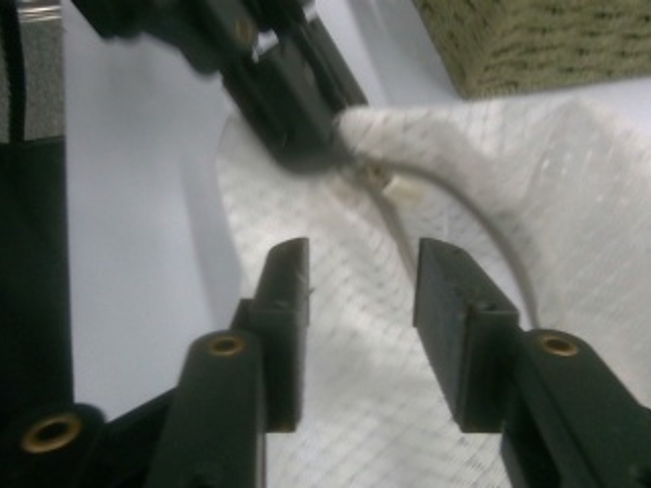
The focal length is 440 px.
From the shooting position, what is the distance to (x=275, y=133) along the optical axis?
130 mm

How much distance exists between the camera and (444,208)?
0.626ft

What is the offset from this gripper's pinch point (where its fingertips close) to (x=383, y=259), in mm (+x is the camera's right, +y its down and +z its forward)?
(15, 0, 68)

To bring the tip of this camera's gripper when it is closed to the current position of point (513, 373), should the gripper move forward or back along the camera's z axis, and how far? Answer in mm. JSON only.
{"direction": "back", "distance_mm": 42}

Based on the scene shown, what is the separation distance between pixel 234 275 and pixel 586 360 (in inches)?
5.53

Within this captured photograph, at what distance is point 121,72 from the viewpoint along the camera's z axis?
0.217m

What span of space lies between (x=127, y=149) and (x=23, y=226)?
94 millimetres

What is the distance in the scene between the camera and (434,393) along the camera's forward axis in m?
0.167

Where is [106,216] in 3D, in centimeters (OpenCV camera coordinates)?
(-9.4, -1.2, 18.8)

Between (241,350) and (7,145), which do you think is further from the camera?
(7,145)

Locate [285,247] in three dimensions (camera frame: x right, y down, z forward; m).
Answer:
(-0.009, 0.001, 0.102)

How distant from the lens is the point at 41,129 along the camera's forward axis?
0.857m

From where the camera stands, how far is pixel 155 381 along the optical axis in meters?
0.164

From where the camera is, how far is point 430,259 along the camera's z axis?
0.309 feet

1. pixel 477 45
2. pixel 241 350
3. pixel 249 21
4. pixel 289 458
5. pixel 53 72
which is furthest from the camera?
pixel 53 72

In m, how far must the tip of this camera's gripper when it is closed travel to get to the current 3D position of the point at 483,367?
0.046

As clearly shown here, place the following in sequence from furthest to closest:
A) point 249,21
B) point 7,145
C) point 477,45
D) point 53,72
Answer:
point 53,72, point 7,145, point 477,45, point 249,21

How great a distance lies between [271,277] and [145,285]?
0.111 m

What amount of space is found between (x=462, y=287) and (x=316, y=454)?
10.7 cm

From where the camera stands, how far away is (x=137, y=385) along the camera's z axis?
16.3 centimetres

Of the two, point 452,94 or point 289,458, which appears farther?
point 452,94

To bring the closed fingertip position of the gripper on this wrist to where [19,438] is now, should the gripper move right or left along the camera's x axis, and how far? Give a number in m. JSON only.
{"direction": "left", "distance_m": 0.048}

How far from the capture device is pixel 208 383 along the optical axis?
62mm

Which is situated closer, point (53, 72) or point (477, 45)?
point (477, 45)

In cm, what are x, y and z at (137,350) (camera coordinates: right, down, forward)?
(-7.2, 4.1, 16.8)

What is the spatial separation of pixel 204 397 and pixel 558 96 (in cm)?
25.0

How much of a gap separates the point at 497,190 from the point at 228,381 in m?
0.163
